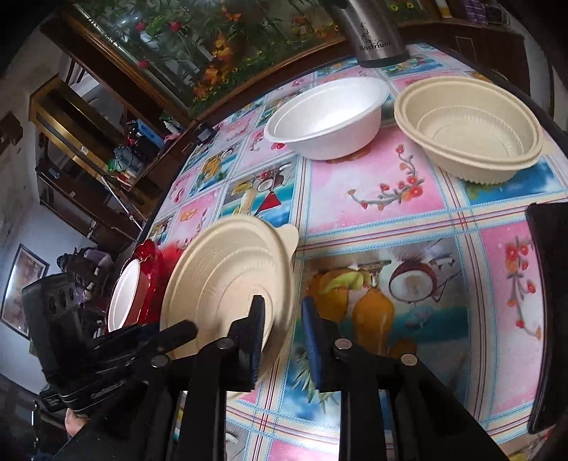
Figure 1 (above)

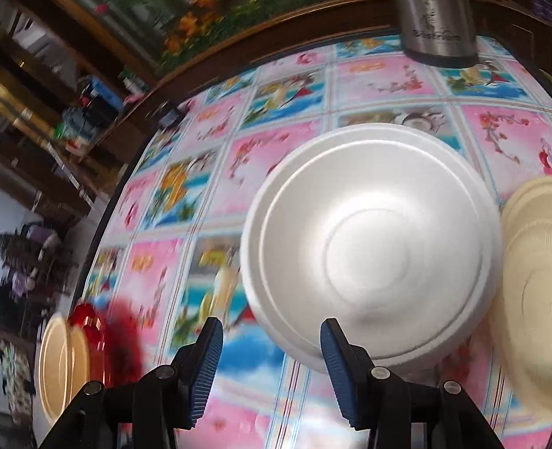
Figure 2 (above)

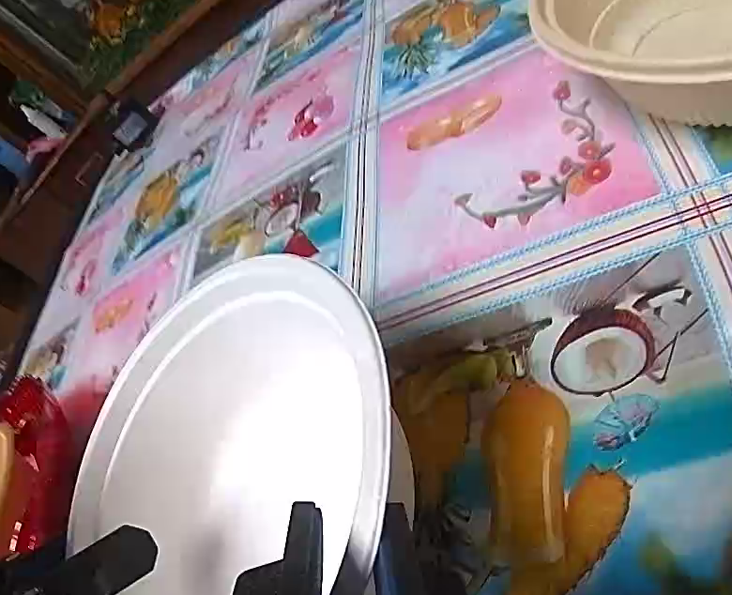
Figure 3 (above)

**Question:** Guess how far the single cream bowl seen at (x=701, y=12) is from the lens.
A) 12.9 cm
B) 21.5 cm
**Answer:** B

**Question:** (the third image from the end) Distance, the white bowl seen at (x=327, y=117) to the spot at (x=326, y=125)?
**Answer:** 1.2 cm

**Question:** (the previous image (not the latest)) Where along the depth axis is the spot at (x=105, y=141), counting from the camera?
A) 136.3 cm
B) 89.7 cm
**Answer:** A

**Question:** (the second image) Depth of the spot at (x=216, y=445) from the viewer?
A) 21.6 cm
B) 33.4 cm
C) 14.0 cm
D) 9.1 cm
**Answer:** C

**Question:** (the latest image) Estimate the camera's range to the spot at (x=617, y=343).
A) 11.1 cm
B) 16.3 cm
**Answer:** B

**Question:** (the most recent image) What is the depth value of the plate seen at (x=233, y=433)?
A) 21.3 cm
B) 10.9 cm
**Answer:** A

